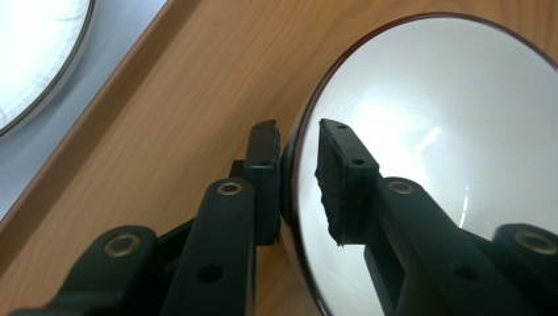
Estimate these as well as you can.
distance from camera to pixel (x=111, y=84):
12.5 cm
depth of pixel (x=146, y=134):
13.5 cm
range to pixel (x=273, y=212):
8.1 cm
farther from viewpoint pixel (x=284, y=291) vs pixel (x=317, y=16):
pixel (x=317, y=16)
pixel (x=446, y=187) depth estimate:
15.4 cm
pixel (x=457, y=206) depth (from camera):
15.4 cm
